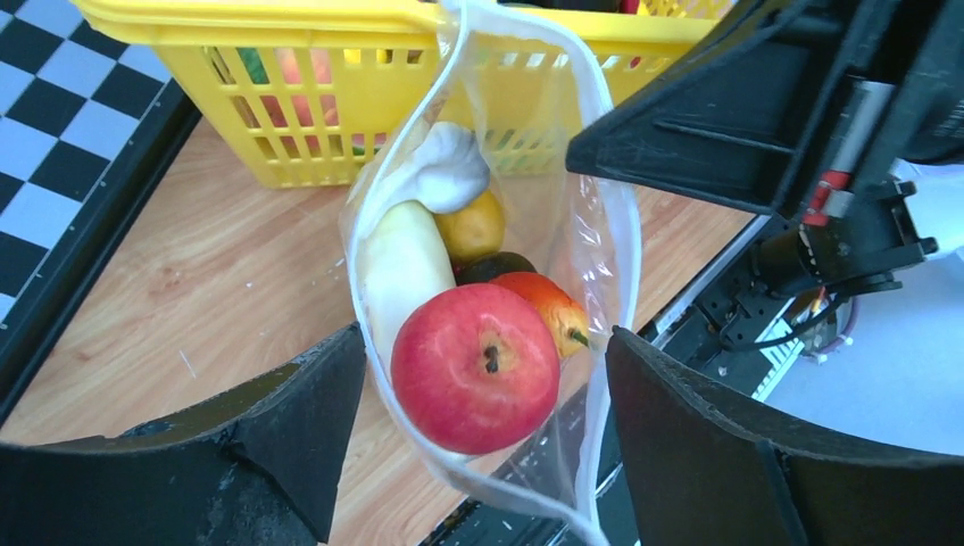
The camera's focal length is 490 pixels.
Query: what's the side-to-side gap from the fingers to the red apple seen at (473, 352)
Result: Left 6 mm
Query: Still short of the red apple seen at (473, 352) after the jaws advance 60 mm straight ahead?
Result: Nope
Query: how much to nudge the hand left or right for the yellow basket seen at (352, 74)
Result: Left 68 mm
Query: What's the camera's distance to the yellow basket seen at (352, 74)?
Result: 245 mm
